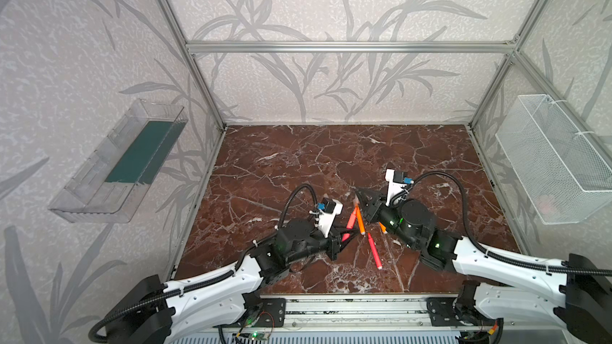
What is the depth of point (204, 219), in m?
0.94
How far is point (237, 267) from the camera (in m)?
0.54
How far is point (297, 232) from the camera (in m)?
0.59
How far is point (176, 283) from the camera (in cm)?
46.8
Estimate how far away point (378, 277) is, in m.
0.82
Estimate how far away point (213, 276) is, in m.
0.51
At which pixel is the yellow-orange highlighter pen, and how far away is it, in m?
(361, 227), 0.907 m
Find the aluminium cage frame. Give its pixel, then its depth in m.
(219, 119), 1.226 m
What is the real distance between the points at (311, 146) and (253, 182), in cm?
28.4
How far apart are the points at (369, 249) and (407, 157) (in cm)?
43.1
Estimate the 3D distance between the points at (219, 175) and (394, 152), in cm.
72.9
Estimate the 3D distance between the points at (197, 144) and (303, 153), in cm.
43.6
